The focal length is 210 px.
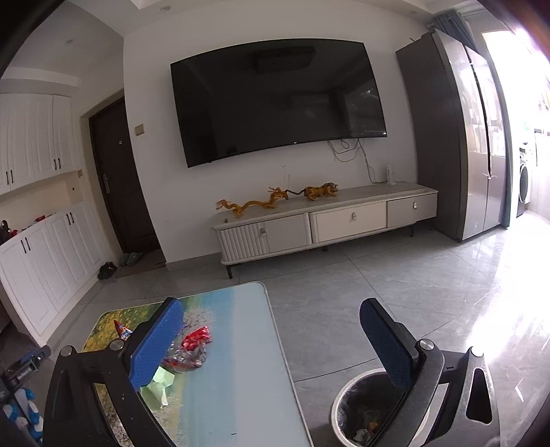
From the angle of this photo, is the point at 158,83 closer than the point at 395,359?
No

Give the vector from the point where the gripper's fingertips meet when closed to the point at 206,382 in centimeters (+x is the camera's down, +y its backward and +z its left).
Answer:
(22.1, -17.5, 11.9)

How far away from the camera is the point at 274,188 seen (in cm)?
153.3

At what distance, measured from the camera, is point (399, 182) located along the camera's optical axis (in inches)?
62.60

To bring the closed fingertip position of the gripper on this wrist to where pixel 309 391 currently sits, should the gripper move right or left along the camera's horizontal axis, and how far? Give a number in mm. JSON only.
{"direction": "right", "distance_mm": 140}

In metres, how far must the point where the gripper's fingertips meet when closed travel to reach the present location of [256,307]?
0.37

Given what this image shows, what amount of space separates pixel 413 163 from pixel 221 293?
197.0 cm

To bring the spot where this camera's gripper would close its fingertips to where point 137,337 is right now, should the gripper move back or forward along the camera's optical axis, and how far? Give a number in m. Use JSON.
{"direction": "back", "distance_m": 0.060}

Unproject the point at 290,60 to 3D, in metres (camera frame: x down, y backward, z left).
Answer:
(-1.298, -1.119, -0.140)

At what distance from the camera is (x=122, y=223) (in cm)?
215.2

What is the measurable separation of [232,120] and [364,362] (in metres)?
1.58

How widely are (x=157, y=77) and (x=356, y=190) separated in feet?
6.11

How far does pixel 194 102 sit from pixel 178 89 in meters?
0.18

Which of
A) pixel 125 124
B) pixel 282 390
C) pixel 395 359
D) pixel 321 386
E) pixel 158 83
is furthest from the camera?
pixel 125 124

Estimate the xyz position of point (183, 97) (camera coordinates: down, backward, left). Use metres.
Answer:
(-1.015, -1.156, 0.630)

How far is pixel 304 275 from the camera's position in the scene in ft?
4.45

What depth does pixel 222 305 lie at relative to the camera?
50.8 centimetres

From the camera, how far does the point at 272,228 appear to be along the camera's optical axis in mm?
1363

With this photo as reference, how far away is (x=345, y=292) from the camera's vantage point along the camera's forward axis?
1.12 meters

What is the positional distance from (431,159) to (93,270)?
363.7 cm

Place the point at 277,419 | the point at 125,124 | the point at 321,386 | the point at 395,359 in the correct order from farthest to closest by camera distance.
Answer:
the point at 125,124, the point at 321,386, the point at 277,419, the point at 395,359

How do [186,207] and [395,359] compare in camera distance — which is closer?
[395,359]

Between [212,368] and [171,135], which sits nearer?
[212,368]

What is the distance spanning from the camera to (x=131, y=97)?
3.822ft

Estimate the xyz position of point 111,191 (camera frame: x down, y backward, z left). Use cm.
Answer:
(-59.6, -199.0, 195.6)

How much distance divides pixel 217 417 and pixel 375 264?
1318 mm

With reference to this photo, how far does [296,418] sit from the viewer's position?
0.23m
